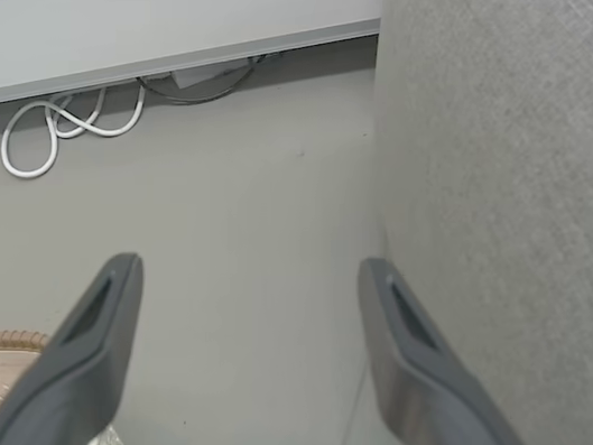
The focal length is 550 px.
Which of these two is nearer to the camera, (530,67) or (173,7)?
(530,67)

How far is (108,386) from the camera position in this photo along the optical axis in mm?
81

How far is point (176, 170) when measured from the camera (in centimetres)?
65.1

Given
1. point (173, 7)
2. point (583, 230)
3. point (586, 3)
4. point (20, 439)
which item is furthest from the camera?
point (173, 7)

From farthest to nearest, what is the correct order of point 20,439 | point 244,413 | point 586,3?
1. point 244,413
2. point 586,3
3. point 20,439

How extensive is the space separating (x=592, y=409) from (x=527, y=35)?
12.3 cm

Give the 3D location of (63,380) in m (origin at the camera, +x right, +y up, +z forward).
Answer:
(-0.033, -0.022, 0.073)

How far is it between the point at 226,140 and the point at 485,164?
0.51 meters

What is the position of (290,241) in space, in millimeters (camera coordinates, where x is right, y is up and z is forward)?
(-7, -20, 563)

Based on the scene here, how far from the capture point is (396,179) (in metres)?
0.33

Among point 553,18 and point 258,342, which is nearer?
point 553,18

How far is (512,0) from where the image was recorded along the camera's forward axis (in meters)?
0.21

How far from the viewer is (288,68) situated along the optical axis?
76.3 cm

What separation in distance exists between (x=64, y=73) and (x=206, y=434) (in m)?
0.48

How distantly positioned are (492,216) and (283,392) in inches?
12.17

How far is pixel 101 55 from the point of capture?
66.0 cm

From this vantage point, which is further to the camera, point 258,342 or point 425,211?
point 258,342

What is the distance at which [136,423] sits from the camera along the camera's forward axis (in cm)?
44.7

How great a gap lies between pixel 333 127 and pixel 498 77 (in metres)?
0.48

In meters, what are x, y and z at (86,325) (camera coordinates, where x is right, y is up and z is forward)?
(-0.034, -0.017, 0.086)

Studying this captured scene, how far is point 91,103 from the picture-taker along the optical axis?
2.472ft

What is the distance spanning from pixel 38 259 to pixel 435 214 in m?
0.48

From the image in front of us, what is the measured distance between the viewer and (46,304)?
21.19 inches
